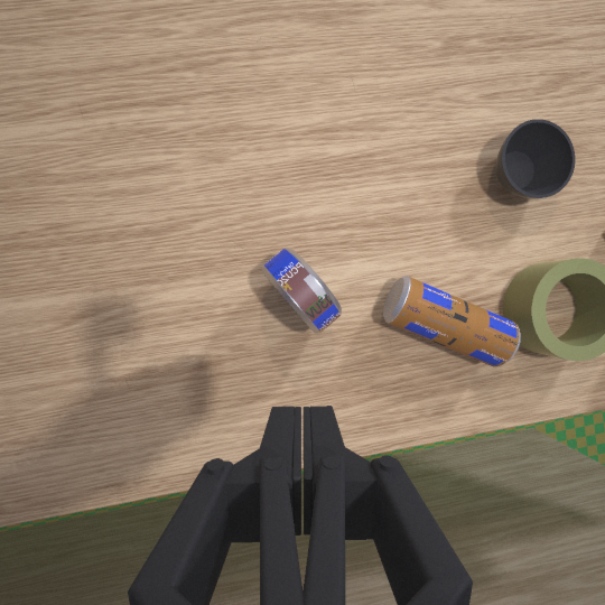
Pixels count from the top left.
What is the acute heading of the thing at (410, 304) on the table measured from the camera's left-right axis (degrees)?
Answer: 22°
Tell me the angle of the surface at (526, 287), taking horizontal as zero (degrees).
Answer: 90°
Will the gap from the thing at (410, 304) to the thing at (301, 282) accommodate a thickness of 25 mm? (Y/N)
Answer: Y
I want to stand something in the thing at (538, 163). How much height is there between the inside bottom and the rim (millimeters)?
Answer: 36 mm
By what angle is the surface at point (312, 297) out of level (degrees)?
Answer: 11°
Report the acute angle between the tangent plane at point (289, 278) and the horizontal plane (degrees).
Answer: 23°
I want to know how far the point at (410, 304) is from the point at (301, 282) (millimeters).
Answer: 114 mm
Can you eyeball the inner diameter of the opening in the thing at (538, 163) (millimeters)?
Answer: 75 mm
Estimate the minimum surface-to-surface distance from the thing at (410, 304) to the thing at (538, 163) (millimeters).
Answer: 124 mm
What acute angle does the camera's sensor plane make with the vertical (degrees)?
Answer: 86°
